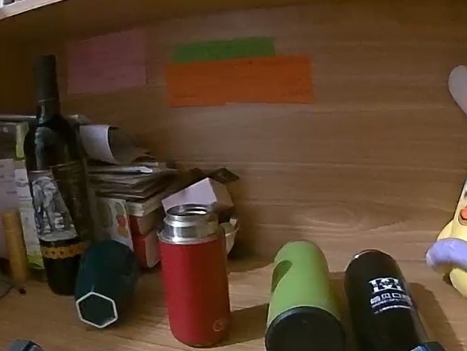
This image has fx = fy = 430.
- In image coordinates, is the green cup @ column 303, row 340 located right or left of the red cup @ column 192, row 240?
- Right.
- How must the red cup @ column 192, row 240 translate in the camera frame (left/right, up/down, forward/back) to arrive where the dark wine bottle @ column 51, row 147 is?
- Left: 6.9 inches, up: 4.1 inches, forward: 3.8 inches.
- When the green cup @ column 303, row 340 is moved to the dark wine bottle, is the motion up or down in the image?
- Up.
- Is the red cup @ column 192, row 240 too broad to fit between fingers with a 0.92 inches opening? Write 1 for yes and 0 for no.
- 1
